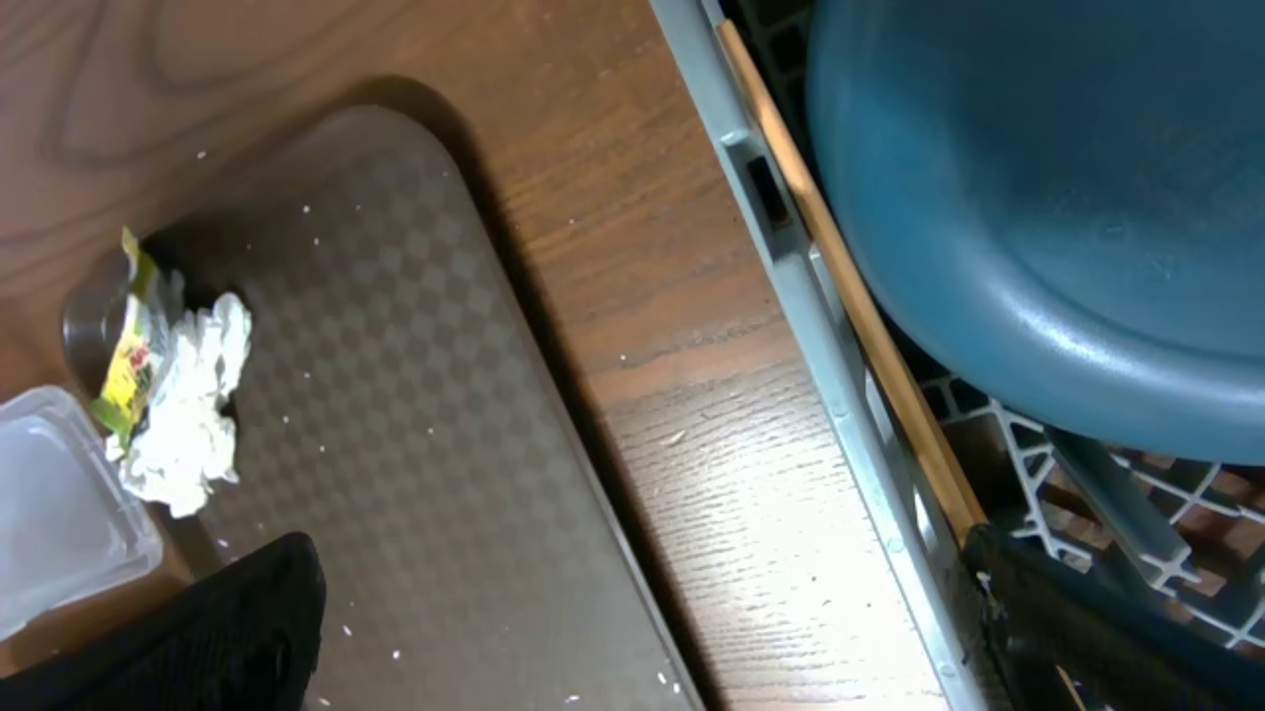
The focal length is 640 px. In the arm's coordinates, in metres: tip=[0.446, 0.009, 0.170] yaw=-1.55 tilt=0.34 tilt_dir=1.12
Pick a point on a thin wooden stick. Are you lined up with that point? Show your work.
Thin wooden stick: at (870, 334)
Where the gripper would land: (762, 323)
Offset right in the picture ≈ 0.037 m
Offset up in the picture ≈ 0.016 m
Picture right, in the arm's axes = (cos(yaw), sin(yaw)) = (cos(-1.55), sin(-1.55)) = (0.021, -1.000)
Picture up, in the arm's axes = (-sin(yaw), cos(yaw)) = (1.000, 0.021)
Move = offset right * picture right + offset up * picture up = 0.037 * (0.021, -1.000) + 0.016 * (1.000, 0.021) = (0.017, -0.037) m
Target = tip + move = (0.446, 0.009) + (0.017, -0.037) = (0.463, -0.028) m
Length of the move = sqrt(0.017^2 + (-0.037)^2) = 0.041 m
Lined up (within 0.02 m)? 0.041 >= 0.02, so no
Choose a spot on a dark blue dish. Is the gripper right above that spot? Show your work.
Dark blue dish: at (1048, 198)
Where the gripper would land: (762, 323)
Offset right in the picture ≈ 0.067 m
Offset up in the picture ≈ 0.054 m
Picture right, in the arm's axes = (cos(yaw), sin(yaw)) = (cos(-1.55), sin(-1.55)) = (0.021, -1.000)
Picture up, in the arm's axes = (-sin(yaw), cos(yaw)) = (1.000, 0.021)
Move = offset right * picture right + offset up * picture up = 0.067 * (0.021, -1.000) + 0.054 * (1.000, 0.021) = (0.055, -0.066) m
Target = tip + move = (0.446, 0.009) + (0.055, -0.066) = (0.501, -0.057) m
Length of the move = sqrt(0.055^2 + (-0.066)^2) = 0.086 m
Lined up (within 0.02 m)? 0.086 >= 0.02, so no
